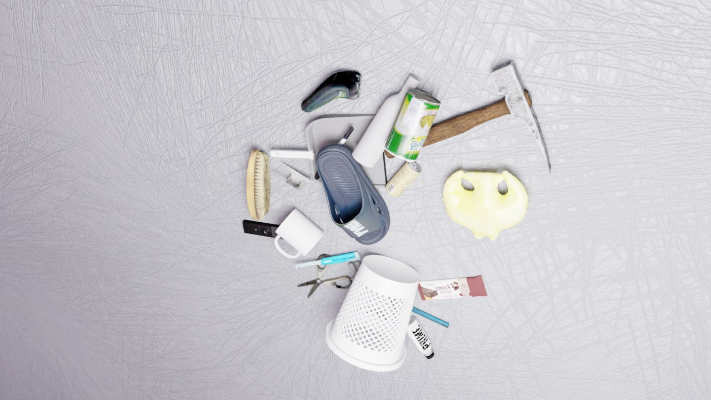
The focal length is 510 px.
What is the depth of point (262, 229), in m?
1.280
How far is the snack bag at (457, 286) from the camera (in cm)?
117.0
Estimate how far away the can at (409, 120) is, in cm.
95.1
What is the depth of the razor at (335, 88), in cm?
103.0
